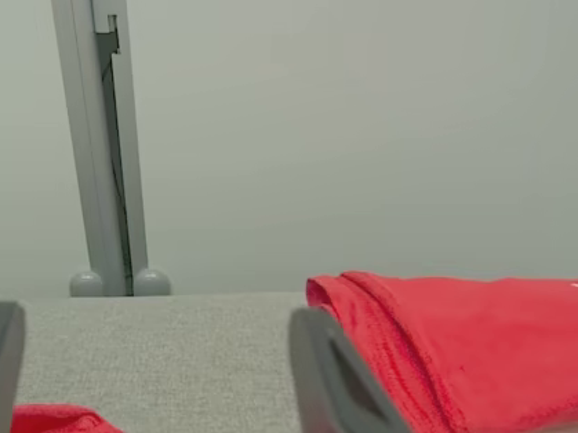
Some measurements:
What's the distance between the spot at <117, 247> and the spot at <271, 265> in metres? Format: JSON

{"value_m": 0.162}

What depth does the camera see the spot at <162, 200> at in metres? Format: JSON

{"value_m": 0.679}

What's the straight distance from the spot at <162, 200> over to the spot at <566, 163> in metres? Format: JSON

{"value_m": 0.384}

